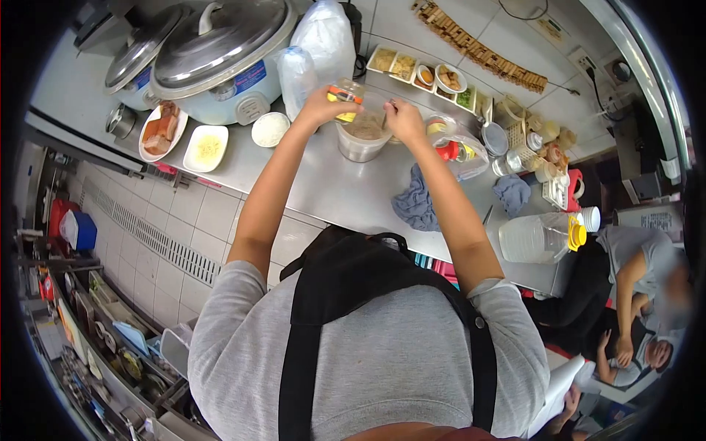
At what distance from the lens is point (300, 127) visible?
0.335 metres

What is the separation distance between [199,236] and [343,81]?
1434 millimetres

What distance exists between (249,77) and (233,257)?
0.405 meters

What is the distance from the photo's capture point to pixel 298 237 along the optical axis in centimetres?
135.2

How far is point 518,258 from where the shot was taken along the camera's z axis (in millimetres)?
562

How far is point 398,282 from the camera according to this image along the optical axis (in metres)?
0.268

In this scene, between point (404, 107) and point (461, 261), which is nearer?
point (461, 261)

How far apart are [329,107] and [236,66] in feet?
0.793

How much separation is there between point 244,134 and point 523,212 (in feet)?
3.160

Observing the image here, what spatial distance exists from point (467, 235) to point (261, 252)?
13.10 inches

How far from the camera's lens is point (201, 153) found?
548 mm

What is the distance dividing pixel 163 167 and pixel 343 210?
971mm

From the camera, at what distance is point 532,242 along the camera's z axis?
19.38 inches

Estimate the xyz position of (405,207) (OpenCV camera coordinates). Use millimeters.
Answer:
(129, -36, 609)

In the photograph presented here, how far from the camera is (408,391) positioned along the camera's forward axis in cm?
13.7

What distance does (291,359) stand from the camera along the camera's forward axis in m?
0.164

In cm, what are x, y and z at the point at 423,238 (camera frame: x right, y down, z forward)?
(18.4, 4.9, 62.0)

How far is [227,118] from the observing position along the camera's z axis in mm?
515

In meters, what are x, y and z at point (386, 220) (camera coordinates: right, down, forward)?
(0.081, -0.001, 0.631)
